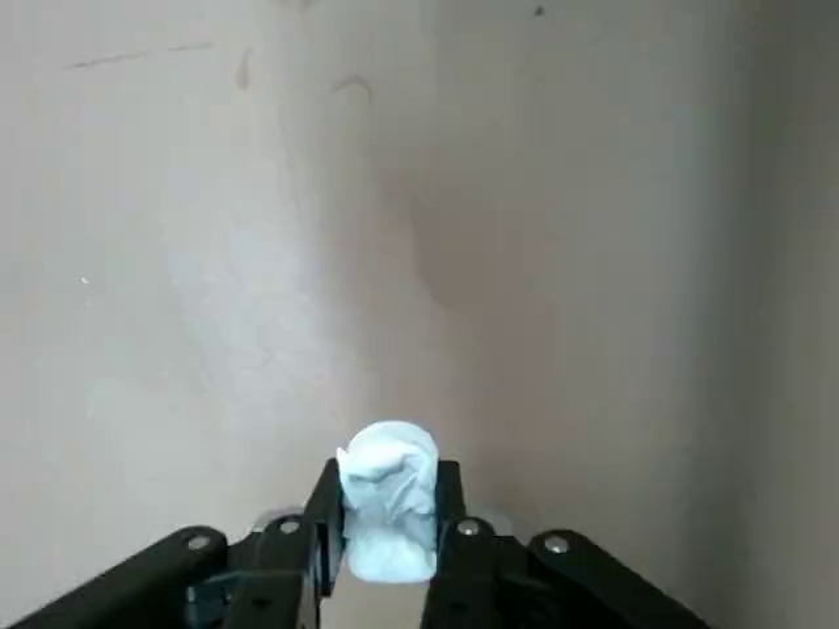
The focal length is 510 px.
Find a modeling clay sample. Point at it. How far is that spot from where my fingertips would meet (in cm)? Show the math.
Where the fingertips would meet: at (394, 486), depth ≈ 15.6 cm
Modeling clay sample: at (388, 459), depth ≈ 14.1 cm
Forward = object depth − fingertip depth = 14.1 − 15.6 = -1.5 cm
Right of the fingertips ≈ -0.1 cm
Down from the fingertips ≈ -1.2 cm
Total distance = √(forward² + right² + down²) = √((-1.5)² + (-0.1)² + (-1.2)²) = 1.9 cm
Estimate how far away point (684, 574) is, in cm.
28.1
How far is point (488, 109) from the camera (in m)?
0.216
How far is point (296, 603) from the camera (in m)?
0.083
